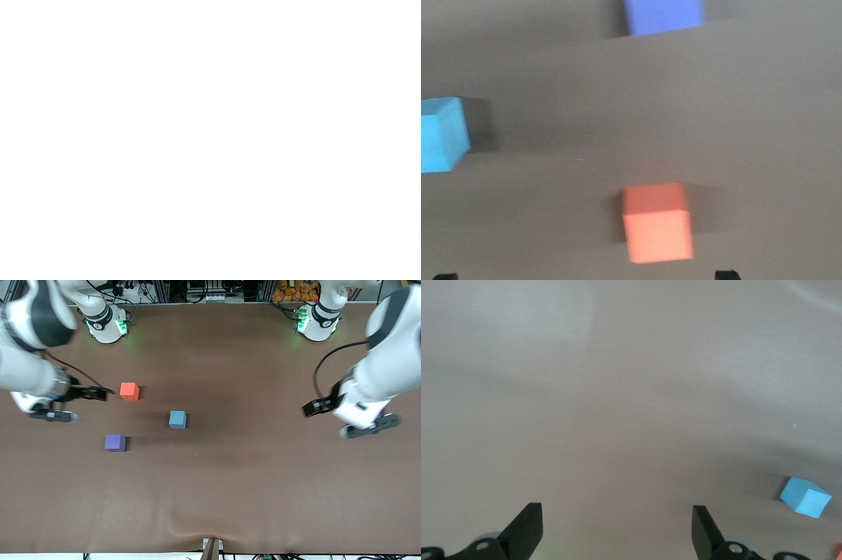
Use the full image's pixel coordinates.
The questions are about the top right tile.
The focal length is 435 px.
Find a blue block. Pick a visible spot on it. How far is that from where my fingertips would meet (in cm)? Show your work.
Where the fingertips would meet: at (587, 279), depth ~ 16.4 cm
Blue block: at (423, 133), depth ~ 41.8 cm
Forward = object depth - fingertip depth = 41.8 - 16.4 = 25.4 cm
Right of the fingertips ~ -17.5 cm
Down from the fingertips ~ -4.8 cm
Distance = sqrt(forward**2 + right**2 + down**2) = sqrt(25.4**2 + (-17.5)**2 + (-4.8)**2) = 31.2 cm
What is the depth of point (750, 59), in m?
0.437
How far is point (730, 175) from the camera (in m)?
0.486
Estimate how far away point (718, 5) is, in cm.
42.0
